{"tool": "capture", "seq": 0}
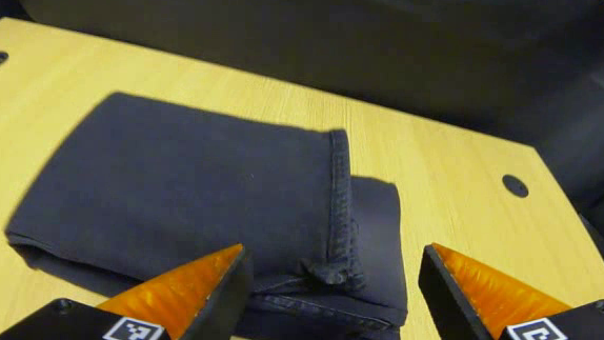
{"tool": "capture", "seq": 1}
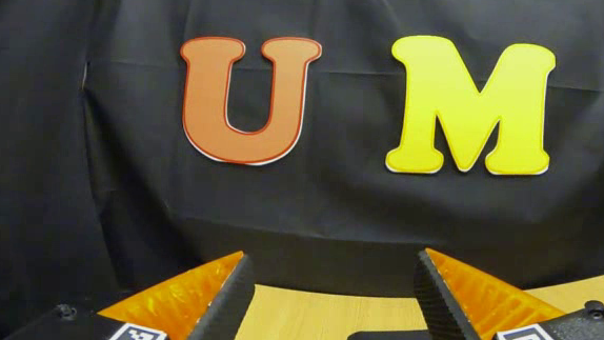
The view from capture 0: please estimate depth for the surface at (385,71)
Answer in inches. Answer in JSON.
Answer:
{"value_in": 18.4}
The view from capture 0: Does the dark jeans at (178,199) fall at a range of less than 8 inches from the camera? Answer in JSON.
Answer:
{"value": false}
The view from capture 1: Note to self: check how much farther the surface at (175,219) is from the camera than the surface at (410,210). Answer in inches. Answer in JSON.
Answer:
{"value_in": 4.2}
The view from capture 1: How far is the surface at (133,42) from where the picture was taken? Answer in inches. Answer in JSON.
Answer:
{"value_in": 26.1}
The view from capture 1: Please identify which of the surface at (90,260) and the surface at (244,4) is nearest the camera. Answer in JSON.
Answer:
{"value": "surface at (244,4)"}
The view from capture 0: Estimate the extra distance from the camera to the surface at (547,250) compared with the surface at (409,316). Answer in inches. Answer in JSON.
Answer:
{"value_in": 4.6}
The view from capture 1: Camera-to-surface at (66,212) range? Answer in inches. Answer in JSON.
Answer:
{"value_in": 26.5}
